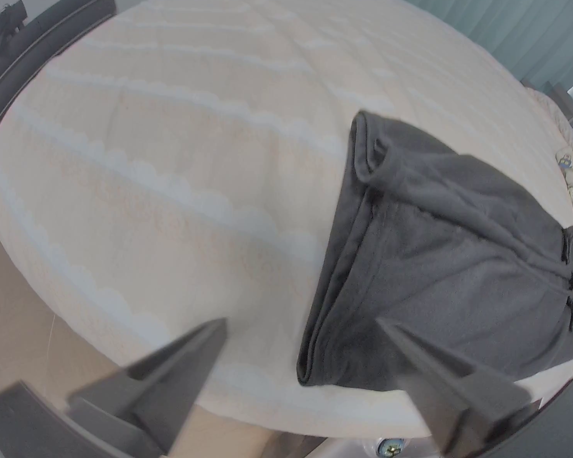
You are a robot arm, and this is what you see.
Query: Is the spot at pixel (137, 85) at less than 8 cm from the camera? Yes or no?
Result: no
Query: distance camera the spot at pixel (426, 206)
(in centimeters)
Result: 12.4 cm
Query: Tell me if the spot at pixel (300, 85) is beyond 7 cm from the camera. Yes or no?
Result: yes
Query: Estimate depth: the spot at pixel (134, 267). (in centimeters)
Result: 9.8 cm
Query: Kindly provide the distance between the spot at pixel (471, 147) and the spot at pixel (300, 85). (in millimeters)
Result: 210 mm
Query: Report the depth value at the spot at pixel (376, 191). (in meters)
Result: 0.121 m
